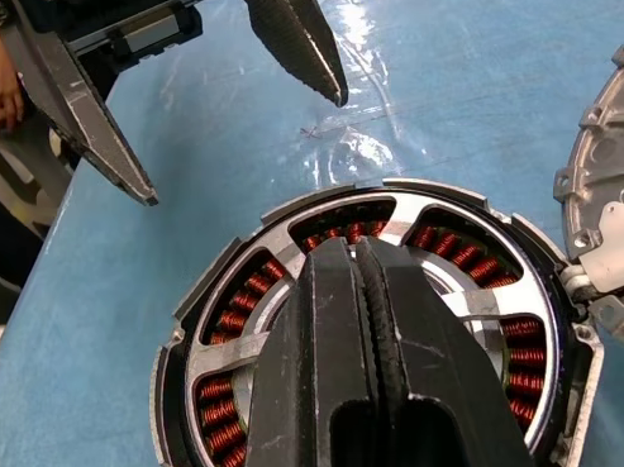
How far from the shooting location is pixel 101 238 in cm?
21.7

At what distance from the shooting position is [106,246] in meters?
0.211

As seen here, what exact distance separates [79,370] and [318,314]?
0.135 m

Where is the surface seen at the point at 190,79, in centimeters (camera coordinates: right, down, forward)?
(-7.3, -9.3, 29.4)

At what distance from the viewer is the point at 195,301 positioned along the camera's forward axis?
0.130 m

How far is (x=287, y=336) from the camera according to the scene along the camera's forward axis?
0.231 feet

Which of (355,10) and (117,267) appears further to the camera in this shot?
(355,10)

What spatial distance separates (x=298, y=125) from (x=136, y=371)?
128 mm

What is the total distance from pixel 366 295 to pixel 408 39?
0.707 feet

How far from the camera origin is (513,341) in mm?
106

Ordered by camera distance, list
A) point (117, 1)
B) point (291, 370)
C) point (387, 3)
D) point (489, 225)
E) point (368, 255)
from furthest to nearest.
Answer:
point (387, 3)
point (117, 1)
point (489, 225)
point (368, 255)
point (291, 370)

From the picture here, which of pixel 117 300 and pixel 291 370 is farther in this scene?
pixel 117 300

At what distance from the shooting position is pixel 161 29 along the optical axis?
162mm

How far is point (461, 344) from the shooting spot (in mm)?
68

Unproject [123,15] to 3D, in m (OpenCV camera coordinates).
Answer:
(-0.061, -0.070, 0.154)

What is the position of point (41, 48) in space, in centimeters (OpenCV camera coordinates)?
(-7.5, -5.1, 13.3)

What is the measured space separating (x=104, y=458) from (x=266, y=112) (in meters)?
0.166

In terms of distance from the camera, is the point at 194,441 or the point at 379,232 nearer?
the point at 194,441

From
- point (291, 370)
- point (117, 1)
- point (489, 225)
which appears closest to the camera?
point (291, 370)

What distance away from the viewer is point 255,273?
0.453ft

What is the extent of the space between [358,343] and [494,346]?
0.173ft

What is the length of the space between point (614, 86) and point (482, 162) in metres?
0.069

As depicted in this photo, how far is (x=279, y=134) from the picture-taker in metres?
0.231
